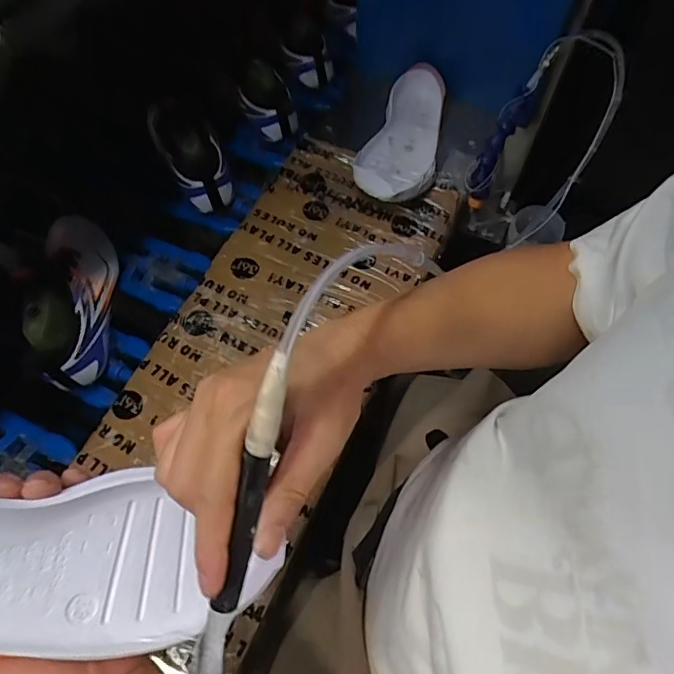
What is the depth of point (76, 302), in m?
0.565
